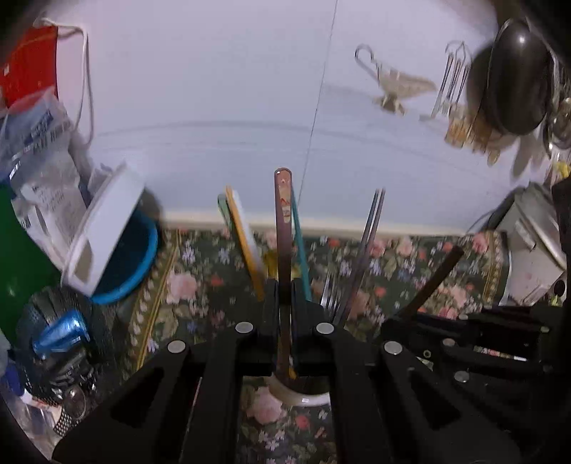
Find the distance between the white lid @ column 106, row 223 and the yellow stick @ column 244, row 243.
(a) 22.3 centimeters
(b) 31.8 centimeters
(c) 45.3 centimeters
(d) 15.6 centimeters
d
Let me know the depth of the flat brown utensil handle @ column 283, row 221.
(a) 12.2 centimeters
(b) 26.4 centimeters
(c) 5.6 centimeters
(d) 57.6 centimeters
a
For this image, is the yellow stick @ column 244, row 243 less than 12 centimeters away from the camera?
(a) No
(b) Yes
a
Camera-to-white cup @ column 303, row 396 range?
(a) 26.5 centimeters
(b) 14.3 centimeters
b
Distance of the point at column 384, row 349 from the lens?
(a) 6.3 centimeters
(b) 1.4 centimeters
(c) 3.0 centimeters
a
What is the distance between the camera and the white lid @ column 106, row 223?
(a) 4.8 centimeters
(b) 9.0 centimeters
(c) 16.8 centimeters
c
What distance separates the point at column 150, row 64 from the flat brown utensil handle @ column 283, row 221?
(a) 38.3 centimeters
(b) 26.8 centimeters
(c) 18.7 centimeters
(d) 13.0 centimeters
b
